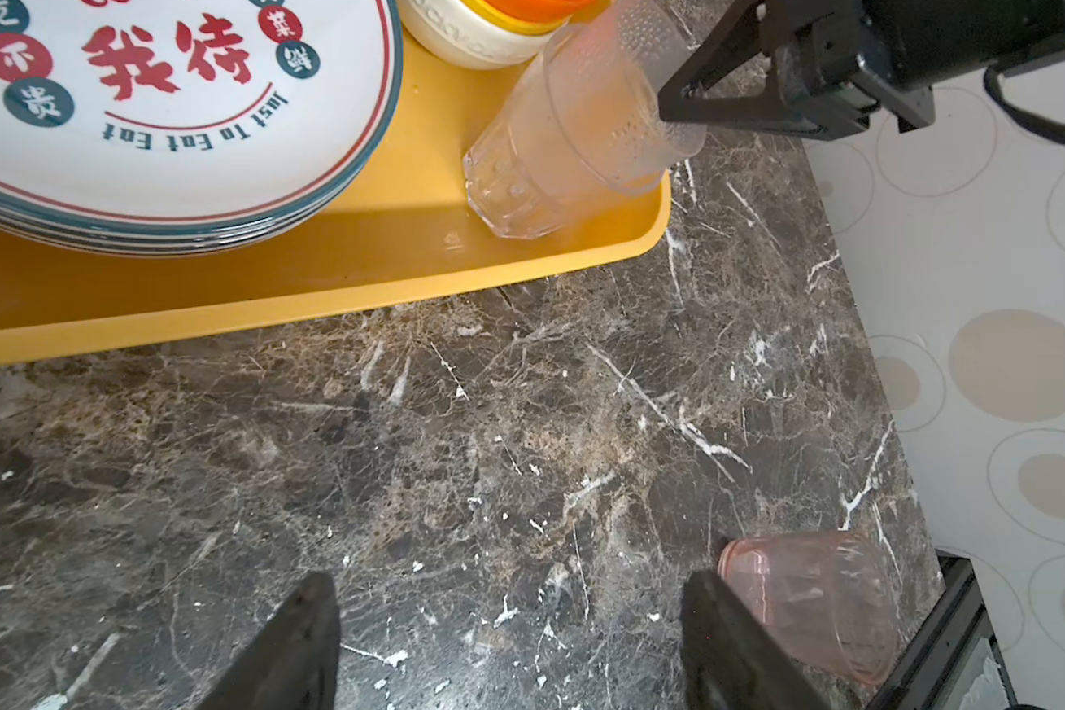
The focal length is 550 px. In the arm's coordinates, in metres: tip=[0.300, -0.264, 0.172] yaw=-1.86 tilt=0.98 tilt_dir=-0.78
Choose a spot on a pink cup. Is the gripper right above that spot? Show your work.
Pink cup: at (818, 602)
Going straight down, the gripper lands at: (271, 557)
Error right in the image ≈ 0.272 m
Error up in the image ≈ -0.030 m
Image right, in the arm's axes = (cos(yaw), sin(yaw)) = (cos(-1.86), sin(-1.86)) = (-0.285, -0.958)
Image up, in the arm's axes = (-sin(yaw), cos(yaw)) = (0.958, -0.285)
Move = error right × image right + error up × image up = 0.272 × (-0.285, -0.958) + (-0.030) × (0.958, -0.285) = (-0.106, -0.252) m
Goal = tip + move = (0.300, -0.264) + (-0.106, -0.252) = (0.194, -0.516) m
Length of the move = √((-0.106)² + (-0.252)²) = 0.273 m
Lined up (within 0.02 m)? 0.273 ≥ 0.02, so no
